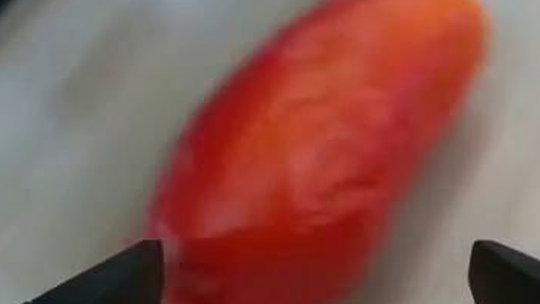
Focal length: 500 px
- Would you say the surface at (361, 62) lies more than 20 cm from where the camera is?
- no
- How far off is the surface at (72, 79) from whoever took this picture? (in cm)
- approximately 24.2 cm
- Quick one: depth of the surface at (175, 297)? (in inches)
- approximately 4.4 in
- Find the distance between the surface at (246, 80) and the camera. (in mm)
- approximately 120 mm
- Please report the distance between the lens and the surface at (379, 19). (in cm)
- approximately 12.4 cm
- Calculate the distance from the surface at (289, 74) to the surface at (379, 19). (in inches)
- approximately 1.1 in
